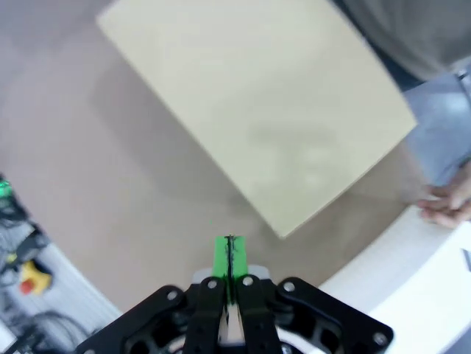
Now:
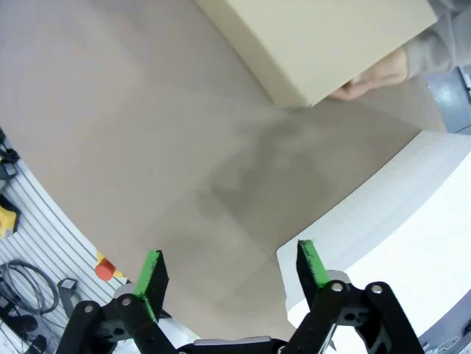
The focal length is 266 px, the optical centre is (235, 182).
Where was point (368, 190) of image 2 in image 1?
[353, 268]
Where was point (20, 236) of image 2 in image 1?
[55, 293]
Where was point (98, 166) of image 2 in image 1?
[122, 255]
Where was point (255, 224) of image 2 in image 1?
hidden
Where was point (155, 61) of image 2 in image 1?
[160, 171]
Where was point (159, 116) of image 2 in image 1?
[169, 219]
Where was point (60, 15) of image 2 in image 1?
[68, 121]
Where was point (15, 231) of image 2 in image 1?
[50, 289]
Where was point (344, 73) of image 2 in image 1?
[315, 202]
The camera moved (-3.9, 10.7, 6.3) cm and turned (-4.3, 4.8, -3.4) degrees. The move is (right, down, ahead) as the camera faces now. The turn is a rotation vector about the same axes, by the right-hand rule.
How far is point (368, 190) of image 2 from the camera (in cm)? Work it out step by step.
Match in image 1: (353, 268)
Lens distortion: too large to triangulate
Estimated depth ≈ 34.6 cm
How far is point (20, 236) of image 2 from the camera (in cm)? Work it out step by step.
Match in image 1: (55, 293)
Lens distortion: too large to triangulate
Estimated depth ≈ 51.4 cm
